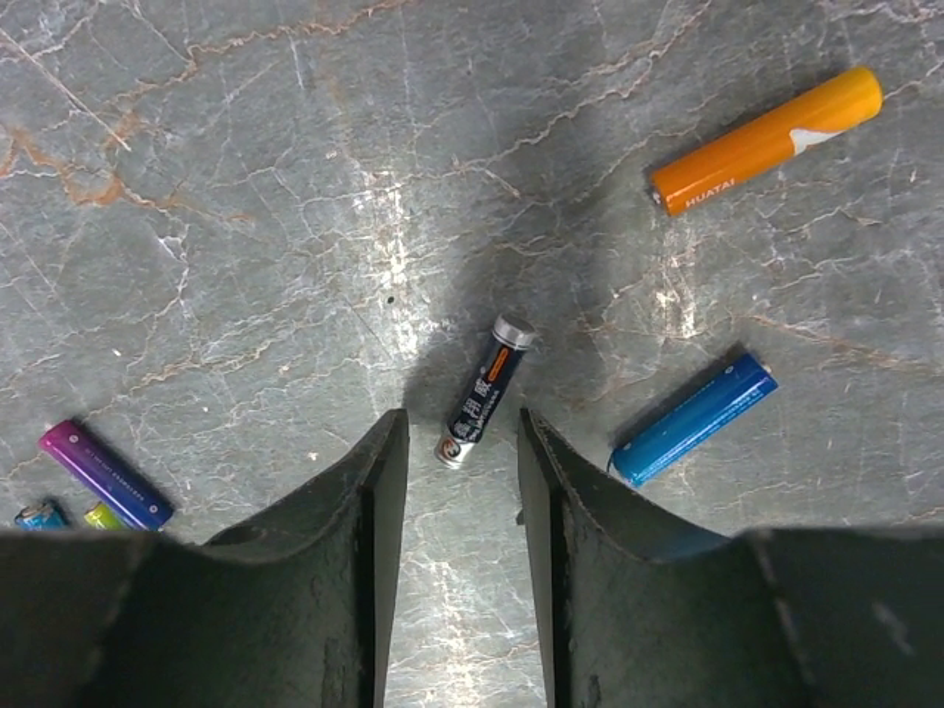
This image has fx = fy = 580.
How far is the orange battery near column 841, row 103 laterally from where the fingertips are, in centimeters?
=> right 7.3 centimetres
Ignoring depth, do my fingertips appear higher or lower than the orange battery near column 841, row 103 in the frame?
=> lower
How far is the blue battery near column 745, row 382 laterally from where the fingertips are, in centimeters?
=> right 6.5 centimetres
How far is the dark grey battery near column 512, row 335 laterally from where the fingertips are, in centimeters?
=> right 1.2 centimetres
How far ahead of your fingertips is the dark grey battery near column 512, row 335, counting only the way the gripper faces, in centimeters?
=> 0.9 centimetres
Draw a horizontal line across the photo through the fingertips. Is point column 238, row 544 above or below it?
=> below
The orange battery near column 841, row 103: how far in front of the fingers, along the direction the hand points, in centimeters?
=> 2.4 centimetres
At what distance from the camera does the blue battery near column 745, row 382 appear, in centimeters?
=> 13.1 centimetres
